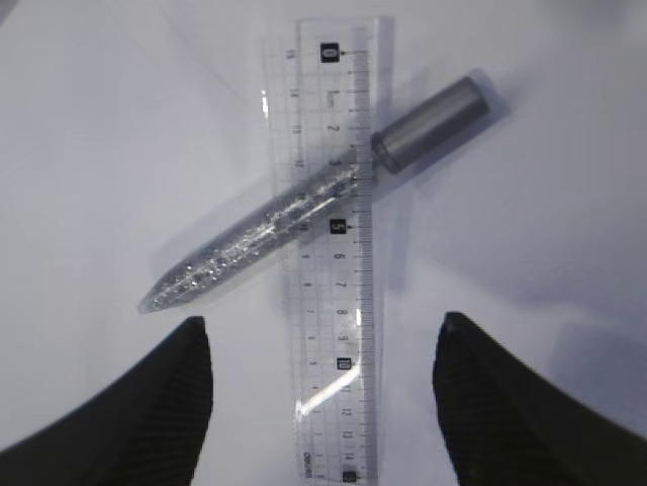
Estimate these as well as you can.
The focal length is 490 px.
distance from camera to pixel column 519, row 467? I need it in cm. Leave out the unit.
7.5
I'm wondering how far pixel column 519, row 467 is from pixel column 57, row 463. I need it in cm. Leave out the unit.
6.5
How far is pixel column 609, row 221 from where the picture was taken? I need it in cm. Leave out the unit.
14.8
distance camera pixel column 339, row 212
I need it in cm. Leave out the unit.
15.0
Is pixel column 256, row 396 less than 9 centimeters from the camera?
No
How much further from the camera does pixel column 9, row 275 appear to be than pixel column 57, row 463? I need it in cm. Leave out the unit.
12.9
